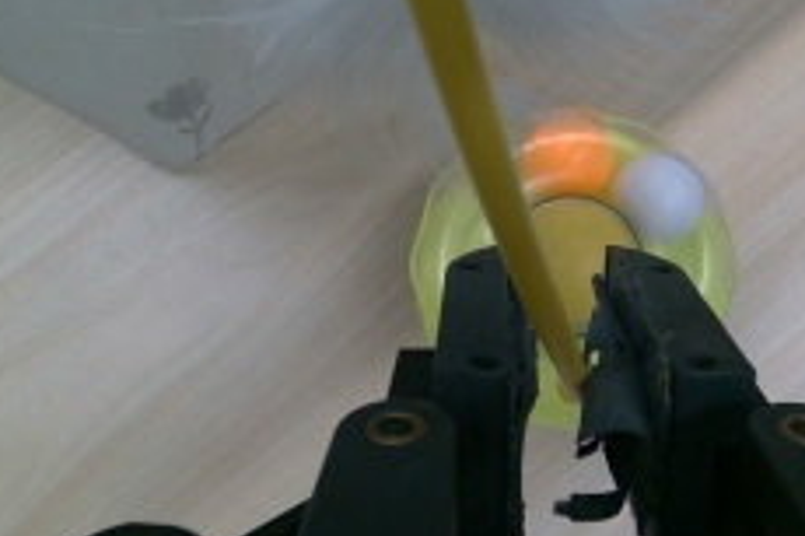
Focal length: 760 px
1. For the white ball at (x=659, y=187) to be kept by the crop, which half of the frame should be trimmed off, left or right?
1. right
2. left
2.
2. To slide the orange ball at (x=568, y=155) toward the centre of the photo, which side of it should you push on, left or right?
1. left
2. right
2.
